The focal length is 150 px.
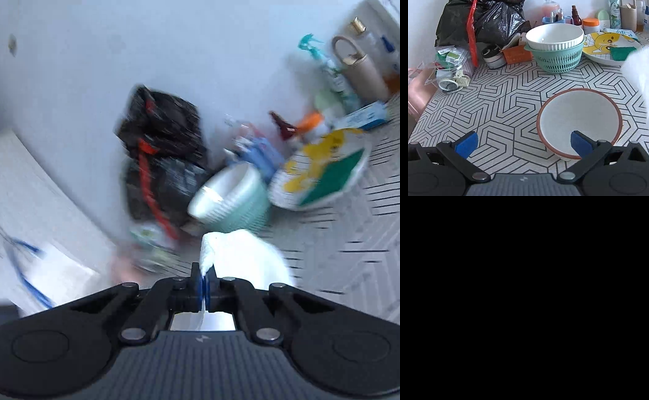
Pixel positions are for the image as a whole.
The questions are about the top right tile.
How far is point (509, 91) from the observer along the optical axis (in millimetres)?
370

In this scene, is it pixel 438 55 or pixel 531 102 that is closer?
pixel 531 102

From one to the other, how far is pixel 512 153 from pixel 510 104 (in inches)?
4.93

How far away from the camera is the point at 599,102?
0.206m

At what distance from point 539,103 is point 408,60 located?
78.0 centimetres

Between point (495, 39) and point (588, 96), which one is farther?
point (495, 39)

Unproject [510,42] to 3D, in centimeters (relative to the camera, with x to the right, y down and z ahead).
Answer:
(-5.1, -16.4, 41.5)

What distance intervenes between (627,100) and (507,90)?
283 mm

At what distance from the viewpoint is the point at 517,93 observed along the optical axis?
1.172 feet

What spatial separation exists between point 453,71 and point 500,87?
0.165m

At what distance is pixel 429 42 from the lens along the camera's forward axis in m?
0.564

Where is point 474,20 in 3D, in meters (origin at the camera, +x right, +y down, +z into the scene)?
(-0.153, -0.225, 0.370)

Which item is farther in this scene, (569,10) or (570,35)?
(569,10)

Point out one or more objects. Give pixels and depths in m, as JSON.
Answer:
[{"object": "teal colander", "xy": [556, 54], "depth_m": 0.303}, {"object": "black rubbish bag", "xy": [485, 12], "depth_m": 0.369}, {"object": "cartoon plate", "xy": [607, 47], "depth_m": 0.401}, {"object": "pink bag", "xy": [414, 92], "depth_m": 0.441}]

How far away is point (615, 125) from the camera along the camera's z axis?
0.165 metres

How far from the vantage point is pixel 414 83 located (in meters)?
0.449

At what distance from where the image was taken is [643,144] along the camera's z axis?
18.1 centimetres

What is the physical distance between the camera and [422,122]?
0.370 meters
